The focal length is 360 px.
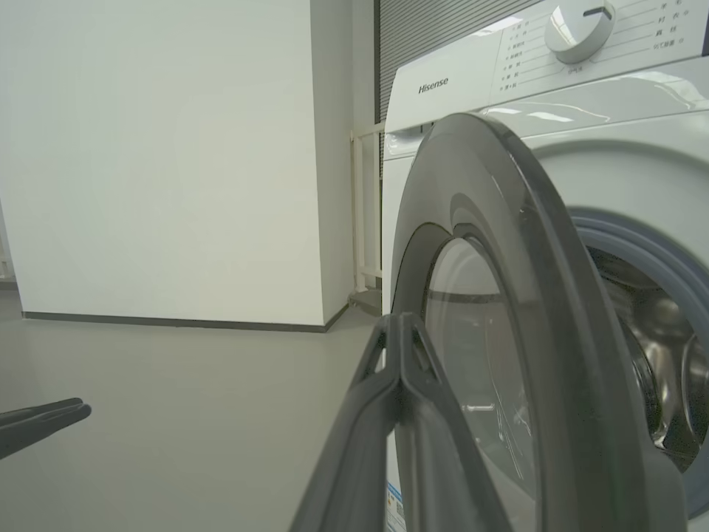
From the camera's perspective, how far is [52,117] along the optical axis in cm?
165.8

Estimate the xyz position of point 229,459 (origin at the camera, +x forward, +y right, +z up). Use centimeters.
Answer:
(87.7, -29.4, -46.0)

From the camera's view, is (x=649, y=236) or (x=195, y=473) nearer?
(x=649, y=236)

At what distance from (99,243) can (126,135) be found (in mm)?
508

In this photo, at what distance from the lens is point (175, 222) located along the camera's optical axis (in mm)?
1679

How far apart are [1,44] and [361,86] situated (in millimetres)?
1602

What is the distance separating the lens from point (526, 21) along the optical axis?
32.5 centimetres

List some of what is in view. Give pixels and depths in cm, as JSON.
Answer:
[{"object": "dial", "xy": [581, 29], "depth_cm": 27.7}]

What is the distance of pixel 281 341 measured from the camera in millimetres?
1589

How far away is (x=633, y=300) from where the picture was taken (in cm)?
28.7

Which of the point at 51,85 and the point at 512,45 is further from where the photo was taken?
the point at 51,85

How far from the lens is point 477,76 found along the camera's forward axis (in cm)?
37.8

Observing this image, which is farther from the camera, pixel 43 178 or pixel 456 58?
pixel 43 178

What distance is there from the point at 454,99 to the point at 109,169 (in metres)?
1.754

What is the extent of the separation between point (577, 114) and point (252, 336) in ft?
5.119

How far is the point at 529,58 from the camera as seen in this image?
0.326 meters

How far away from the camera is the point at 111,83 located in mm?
1588

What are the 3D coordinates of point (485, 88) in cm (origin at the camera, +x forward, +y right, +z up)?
(36.9, 13.9, 18.8)
